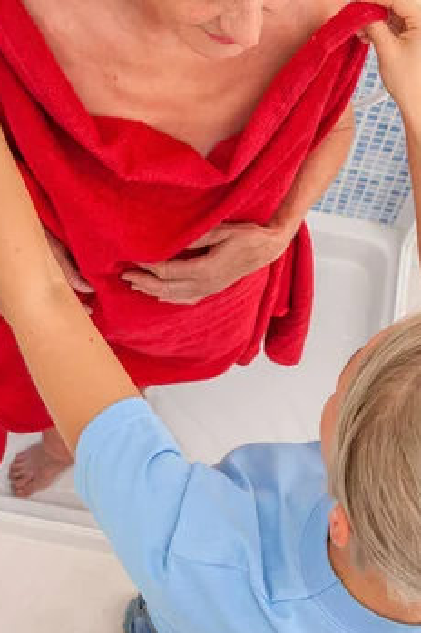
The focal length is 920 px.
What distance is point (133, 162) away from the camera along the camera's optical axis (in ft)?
3.46

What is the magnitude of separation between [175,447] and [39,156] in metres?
0.39

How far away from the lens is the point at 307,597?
84 centimetres

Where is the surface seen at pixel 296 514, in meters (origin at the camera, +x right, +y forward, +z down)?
(0.08, 0.90, 0.19)

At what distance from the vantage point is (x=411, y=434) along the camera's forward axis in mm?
684

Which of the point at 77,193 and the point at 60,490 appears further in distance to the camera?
the point at 60,490

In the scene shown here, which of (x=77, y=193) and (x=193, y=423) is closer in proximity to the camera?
(x=77, y=193)

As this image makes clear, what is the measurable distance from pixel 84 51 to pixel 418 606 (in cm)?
69

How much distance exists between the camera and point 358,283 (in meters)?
1.91

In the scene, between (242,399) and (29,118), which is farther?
(242,399)

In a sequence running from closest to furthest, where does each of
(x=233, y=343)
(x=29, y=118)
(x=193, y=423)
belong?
(x=29, y=118) < (x=233, y=343) < (x=193, y=423)

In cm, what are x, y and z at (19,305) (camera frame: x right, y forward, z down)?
(-18, 89, -1)

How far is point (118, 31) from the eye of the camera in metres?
1.05

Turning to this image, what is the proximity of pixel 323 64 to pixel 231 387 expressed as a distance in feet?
2.88

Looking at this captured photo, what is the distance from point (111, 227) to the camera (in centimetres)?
113

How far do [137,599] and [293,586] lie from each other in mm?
607

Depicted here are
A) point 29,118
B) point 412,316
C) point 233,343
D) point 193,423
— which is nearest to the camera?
point 412,316

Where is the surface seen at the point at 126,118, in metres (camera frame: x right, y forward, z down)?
(-0.10, 1.07, -0.23)

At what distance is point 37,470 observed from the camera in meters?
1.62

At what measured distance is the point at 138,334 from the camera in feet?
4.27

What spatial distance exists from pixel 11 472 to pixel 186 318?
53cm

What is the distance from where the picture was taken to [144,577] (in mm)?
839

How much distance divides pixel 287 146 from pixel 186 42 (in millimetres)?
169
